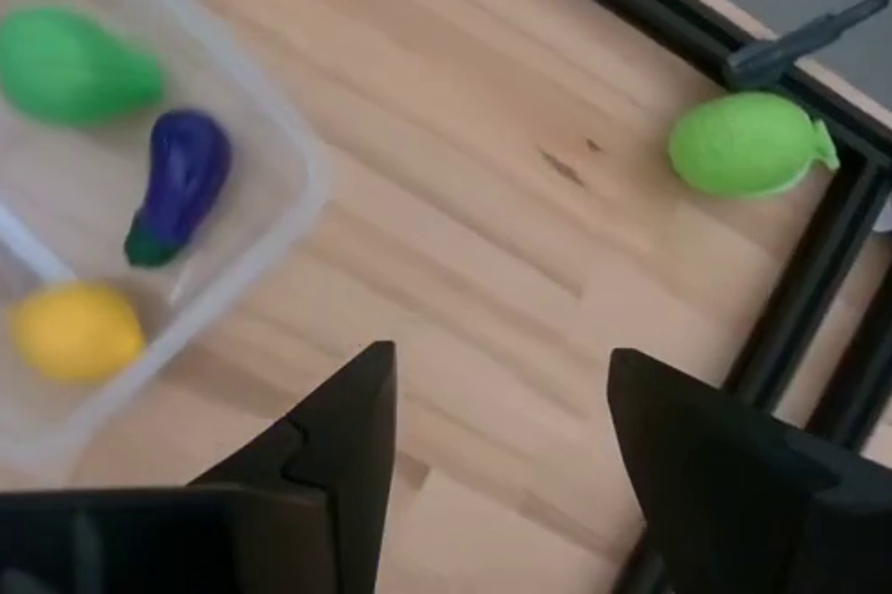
Q1. Picture the camera frozen in place: which way must the light green fruit at [743, 144] move to reach the horizontal centre of the image?
A1. Left

Q2. The light green fruit at [743, 144] doesn't move. Which way, right or left, does the purple eggplant need to travel in the image to reach it?
A2. Right

Q3. In the photo, which way is away from the light green fruit at [743, 144] for the gripper, vertically speaking?
A3. Down

Q4. In the photo, is the light green fruit at [743, 144] right or left of the yellow lemon?
A4. Right

Q5. vertically in the picture, does the yellow lemon go down or up to reach the light green fruit at [743, 144]?
A5. Up

Q6. Assuming the yellow lemon stays put, should the purple eggplant be carried down or up in the picture to reach it?
A6. Down

